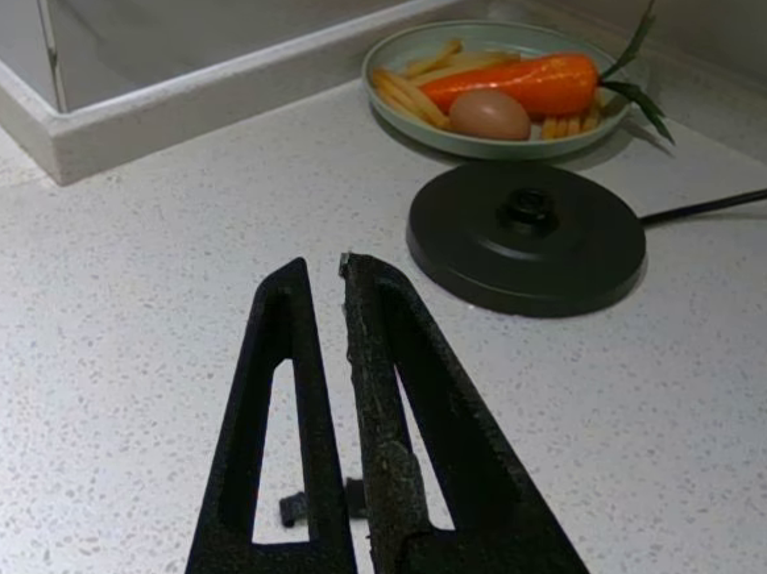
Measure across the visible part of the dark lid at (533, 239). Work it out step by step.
Physical size ≈ 14.1 cm
Edge pixels: (407, 239), (643, 239)
Apparent size = 643 − 407 = 236 px
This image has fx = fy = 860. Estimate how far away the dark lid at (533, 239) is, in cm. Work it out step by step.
Distance = focal length × physical size ÷ apparent size = 860 × 14.1 ÷ 236 = 51.4 cm
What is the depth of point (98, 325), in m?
0.483
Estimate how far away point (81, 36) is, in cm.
55.5
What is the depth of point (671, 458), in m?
0.403
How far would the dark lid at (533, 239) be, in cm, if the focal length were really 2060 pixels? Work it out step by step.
Distance = focal length × physical size ÷ apparent size = 2060 × 14.1 ÷ 236 = 123.1 cm
